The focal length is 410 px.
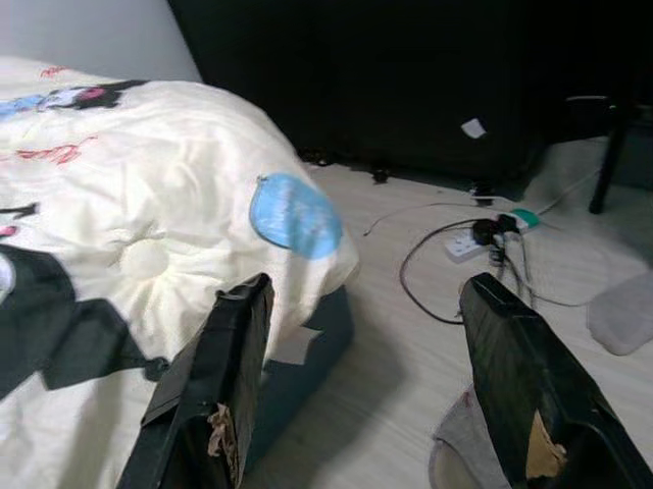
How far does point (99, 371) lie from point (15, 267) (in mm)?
102

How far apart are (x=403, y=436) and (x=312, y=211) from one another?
16.29 inches

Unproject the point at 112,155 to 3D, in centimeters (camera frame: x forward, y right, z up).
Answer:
(39.7, -20.3, 8.0)

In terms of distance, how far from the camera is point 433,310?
786 mm

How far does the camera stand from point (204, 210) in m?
0.355

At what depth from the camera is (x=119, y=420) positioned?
10.54 inches

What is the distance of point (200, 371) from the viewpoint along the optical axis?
70 mm

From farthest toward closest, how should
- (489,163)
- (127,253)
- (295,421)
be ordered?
(489,163), (295,421), (127,253)

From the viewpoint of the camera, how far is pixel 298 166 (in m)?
0.415

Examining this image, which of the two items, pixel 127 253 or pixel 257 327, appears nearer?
pixel 257 327

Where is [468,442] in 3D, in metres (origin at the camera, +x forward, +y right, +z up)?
(0.565, 0.195, -0.277)

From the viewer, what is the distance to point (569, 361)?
7.1cm

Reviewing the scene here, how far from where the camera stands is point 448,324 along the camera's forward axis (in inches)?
29.73

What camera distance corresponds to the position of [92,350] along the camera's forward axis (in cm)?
28.0

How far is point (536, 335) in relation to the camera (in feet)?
0.251

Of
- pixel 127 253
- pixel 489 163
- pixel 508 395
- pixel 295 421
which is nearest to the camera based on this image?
pixel 508 395

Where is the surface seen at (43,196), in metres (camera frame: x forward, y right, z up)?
(0.362, -0.244, 0.037)

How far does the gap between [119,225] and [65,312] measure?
0.258 ft

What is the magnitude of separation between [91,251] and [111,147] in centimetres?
13.7

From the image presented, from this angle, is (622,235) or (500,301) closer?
(500,301)

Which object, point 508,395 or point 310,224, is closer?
point 508,395

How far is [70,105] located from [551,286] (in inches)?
32.99

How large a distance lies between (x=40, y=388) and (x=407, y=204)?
87.9 cm
